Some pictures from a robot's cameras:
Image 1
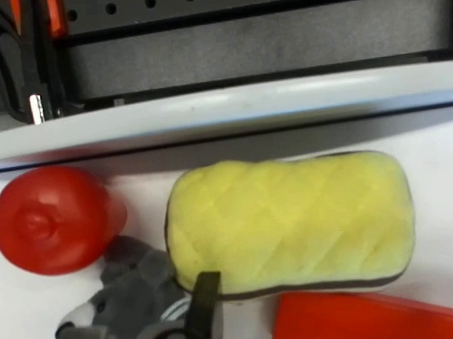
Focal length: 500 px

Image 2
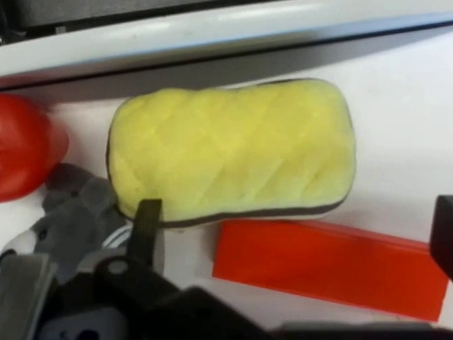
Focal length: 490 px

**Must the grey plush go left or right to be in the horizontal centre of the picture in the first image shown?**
right

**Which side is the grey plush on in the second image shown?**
left

